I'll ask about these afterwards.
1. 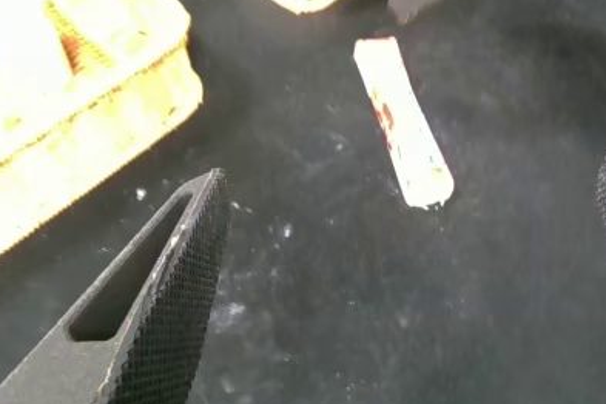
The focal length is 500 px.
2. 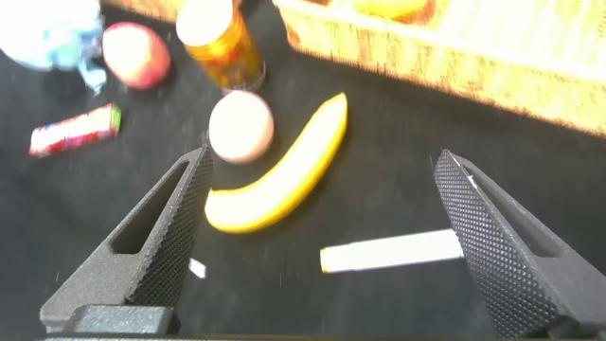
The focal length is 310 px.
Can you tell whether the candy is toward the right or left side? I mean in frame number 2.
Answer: left
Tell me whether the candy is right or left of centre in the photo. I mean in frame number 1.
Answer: right
